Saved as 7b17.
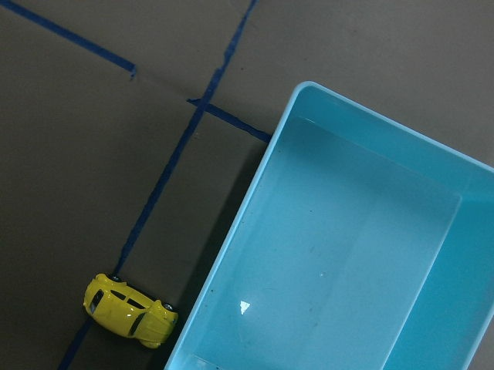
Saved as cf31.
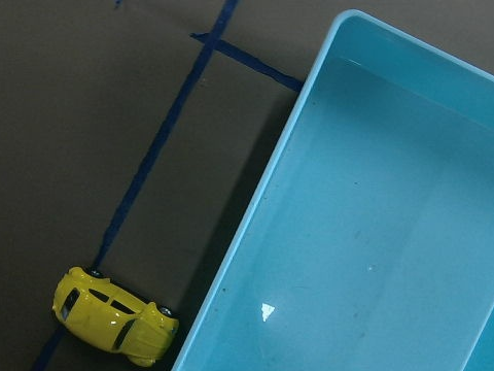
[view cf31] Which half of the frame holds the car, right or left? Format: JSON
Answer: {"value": "left"}
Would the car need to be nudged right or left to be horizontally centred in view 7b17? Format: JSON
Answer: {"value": "right"}
